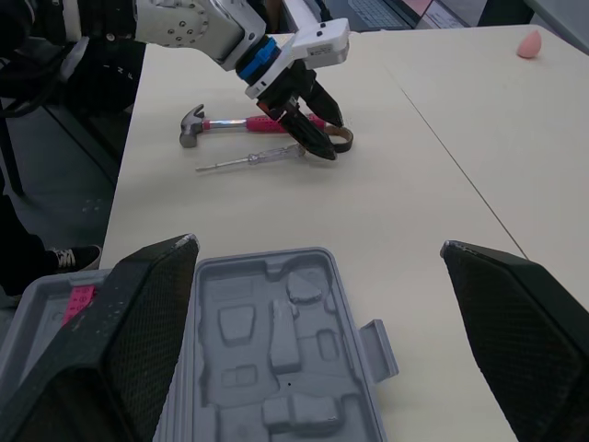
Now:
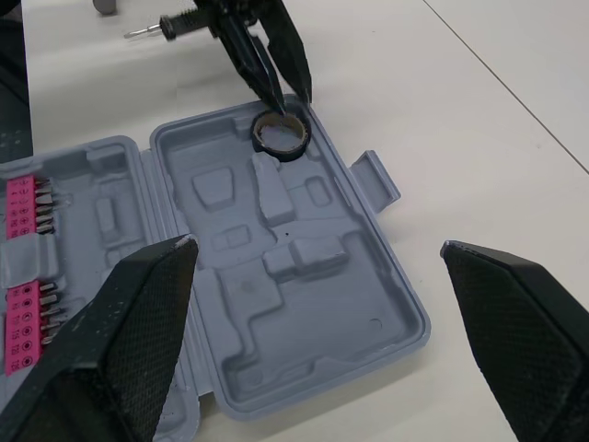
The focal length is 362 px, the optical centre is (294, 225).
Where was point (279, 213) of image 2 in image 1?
[285, 363]
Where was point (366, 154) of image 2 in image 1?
[374, 322]
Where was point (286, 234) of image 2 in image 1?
[289, 384]
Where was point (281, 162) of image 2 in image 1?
[298, 310]
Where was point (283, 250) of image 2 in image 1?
[282, 402]
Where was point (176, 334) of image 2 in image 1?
on the gripper
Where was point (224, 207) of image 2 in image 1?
[240, 344]
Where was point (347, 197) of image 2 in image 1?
[351, 358]
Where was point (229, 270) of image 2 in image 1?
[230, 410]
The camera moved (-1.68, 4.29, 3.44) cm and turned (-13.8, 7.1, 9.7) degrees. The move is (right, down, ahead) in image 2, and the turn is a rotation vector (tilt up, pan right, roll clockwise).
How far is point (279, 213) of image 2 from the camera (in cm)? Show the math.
Same point in image 1: (285, 363)
Lens distortion: small
Without the rotation = (285, 363) rotated by (13.8, -7.1, -9.7) degrees = (257, 274)
Parallax in y = 274 - 213 = 61 px
Pixels from centre = 274 - 225 = 49 px
Depth = (focal length * move down - pixels from centre * move ahead) / parallax = (362 * 4.29 - 49 * 3.44) / 61 = (1552.98 - 168.56) / 61 = 1384.42 / 61 = 22.7 cm
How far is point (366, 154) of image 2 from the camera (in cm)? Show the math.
Same point in image 1: (374, 322)
Lens distortion: small
Without the rotation = (374, 322) rotated by (13.8, -7.1, -9.7) degrees = (333, 222)
Parallax in y = 222 - 154 = 68 px
Pixels from centre = 222 - 225 = -3 px
Depth = (focal length * move down - pixels from centre * move ahead) / parallax = (362 * 4.29 - (-3) * 3.44) / 68 = (1552.98 - (-10.32)) / 68 = 1563.3 / 68 = 23.0 cm
